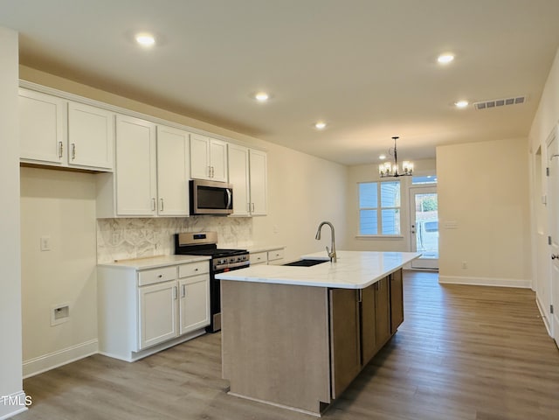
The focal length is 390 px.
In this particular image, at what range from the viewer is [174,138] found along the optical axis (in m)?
4.18

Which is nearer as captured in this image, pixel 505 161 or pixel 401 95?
pixel 401 95

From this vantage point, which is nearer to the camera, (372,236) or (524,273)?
(524,273)

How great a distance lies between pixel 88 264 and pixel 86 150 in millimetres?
1096

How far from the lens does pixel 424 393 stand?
272 centimetres

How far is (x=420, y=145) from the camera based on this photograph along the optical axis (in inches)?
278

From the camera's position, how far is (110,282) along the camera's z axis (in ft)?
11.9

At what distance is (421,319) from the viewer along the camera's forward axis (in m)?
4.64

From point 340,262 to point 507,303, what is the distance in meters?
3.44

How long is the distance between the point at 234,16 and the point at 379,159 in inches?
262

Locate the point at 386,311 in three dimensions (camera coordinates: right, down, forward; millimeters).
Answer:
(996, 939, 3609)

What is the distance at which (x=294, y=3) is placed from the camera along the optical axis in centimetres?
234

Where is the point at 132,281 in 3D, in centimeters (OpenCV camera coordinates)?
(-131, 63, 346)

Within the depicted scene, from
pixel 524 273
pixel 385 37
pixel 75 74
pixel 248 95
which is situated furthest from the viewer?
pixel 524 273

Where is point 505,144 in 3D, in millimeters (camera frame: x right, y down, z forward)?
(3897, -1123, 6691)

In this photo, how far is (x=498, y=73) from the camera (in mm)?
3564

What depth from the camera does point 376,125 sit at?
5.40 metres

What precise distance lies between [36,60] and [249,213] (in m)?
2.99

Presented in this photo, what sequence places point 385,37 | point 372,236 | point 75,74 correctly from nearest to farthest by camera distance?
point 385,37, point 75,74, point 372,236

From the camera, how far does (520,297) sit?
225 inches

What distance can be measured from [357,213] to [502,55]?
21.9ft

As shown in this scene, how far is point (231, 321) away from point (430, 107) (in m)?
3.43

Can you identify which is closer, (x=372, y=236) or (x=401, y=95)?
(x=401, y=95)
